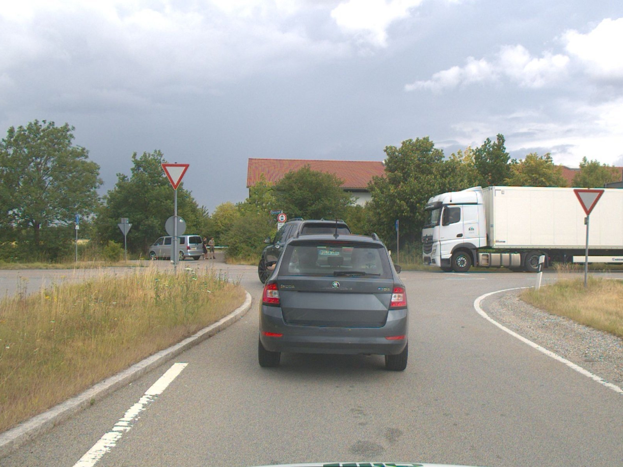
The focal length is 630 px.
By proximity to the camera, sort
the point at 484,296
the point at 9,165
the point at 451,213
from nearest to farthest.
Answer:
the point at 484,296 < the point at 451,213 < the point at 9,165

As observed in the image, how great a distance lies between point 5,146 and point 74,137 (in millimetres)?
3992

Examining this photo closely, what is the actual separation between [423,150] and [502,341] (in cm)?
3463

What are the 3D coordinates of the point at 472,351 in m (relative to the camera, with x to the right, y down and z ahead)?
(2.16, 1.50, 8.33)

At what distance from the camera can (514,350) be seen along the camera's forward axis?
27.4ft

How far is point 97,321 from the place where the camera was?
29.1 ft

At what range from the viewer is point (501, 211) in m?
30.0

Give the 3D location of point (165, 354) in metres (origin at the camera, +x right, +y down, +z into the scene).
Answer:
(-1.65, 1.30, 7.20)

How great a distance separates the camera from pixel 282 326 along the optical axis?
245 inches

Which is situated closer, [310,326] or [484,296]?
[310,326]

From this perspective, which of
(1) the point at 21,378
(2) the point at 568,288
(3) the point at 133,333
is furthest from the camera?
(2) the point at 568,288

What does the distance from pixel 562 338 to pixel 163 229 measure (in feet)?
174

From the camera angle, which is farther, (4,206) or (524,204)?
(4,206)

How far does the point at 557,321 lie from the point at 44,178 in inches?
1469

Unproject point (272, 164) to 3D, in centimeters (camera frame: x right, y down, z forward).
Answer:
(-414, -706, 6784)

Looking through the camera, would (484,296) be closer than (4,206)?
Yes

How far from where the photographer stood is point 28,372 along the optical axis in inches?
231

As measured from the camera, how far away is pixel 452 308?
43.3 feet

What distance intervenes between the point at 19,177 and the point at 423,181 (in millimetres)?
24678

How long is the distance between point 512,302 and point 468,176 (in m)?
35.9

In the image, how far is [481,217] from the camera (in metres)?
29.9

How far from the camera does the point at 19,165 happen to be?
38.2 metres

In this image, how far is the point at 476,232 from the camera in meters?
29.9
